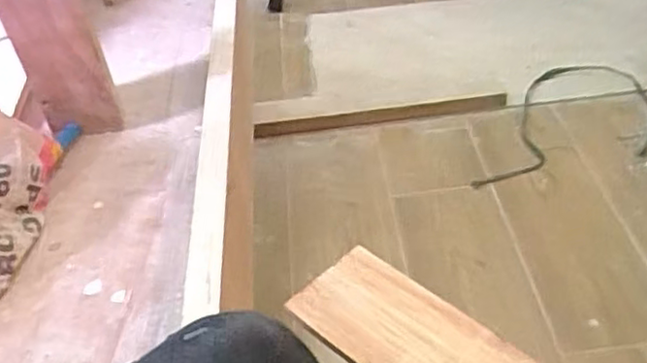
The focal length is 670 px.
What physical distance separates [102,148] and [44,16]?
195 millimetres

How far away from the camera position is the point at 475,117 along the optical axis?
5.150ft

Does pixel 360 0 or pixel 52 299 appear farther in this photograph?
pixel 360 0

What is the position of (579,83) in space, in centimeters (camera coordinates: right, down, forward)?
(63.5, -24.1, 165.5)

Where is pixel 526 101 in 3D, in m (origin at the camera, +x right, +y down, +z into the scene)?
(0.481, -0.190, 1.589)

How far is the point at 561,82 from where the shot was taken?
1667 millimetres

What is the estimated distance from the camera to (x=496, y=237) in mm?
1290

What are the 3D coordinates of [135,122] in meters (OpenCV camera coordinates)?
(-0.271, -0.085, 0.974)

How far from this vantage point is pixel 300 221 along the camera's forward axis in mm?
1304

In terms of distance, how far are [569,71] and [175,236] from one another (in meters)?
1.27

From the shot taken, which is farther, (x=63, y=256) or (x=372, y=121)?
(x=372, y=121)

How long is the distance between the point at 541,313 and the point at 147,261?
0.69 metres

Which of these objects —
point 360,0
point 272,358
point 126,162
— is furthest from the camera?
point 360,0

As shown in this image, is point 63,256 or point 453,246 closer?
point 63,256

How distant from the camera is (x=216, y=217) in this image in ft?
2.33

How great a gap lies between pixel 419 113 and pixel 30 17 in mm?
942

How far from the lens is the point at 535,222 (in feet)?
4.29

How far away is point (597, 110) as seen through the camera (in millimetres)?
1598

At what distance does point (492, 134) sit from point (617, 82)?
392mm

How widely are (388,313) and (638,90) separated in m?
1.35

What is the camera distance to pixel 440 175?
1.42m

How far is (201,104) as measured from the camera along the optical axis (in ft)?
3.22

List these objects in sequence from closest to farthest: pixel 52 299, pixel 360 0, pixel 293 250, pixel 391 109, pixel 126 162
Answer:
1. pixel 52 299
2. pixel 126 162
3. pixel 293 250
4. pixel 391 109
5. pixel 360 0
